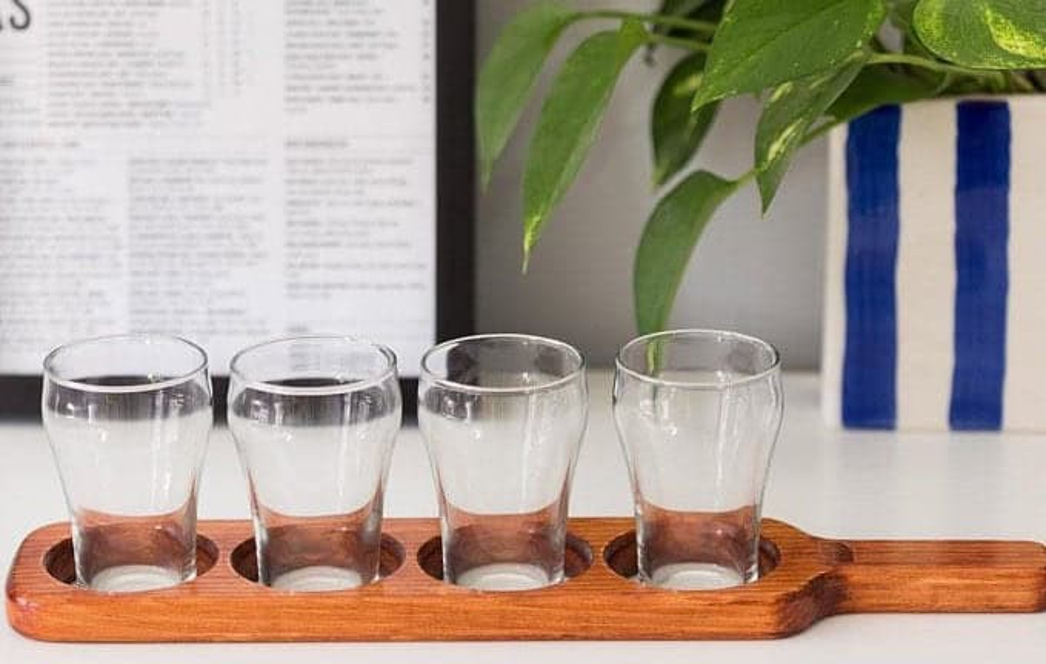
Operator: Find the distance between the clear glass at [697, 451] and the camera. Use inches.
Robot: ~45 inches
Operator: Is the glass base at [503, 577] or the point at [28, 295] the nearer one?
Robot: the glass base at [503, 577]
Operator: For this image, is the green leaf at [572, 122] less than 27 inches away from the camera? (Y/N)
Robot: N
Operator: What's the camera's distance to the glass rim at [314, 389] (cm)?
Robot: ~113 centimeters
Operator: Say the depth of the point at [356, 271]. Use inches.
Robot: ~53 inches
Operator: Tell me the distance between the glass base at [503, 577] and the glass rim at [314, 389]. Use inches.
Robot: ~4 inches
